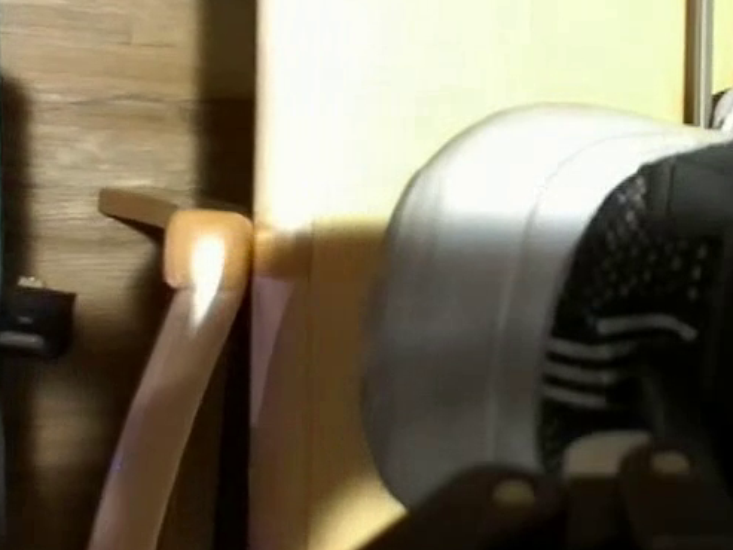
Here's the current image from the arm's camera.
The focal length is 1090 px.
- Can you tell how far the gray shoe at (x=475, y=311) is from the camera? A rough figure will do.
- It's 17 cm away.
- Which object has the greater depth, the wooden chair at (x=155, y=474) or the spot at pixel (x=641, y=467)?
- The wooden chair at (x=155, y=474) is farther.
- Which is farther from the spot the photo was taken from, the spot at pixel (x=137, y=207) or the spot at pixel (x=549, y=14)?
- Looks like the spot at pixel (x=137, y=207).
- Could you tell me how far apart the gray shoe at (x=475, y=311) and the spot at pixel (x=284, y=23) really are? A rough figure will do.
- Just about 42 cm.
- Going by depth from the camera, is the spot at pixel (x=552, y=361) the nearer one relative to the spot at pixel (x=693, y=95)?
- yep
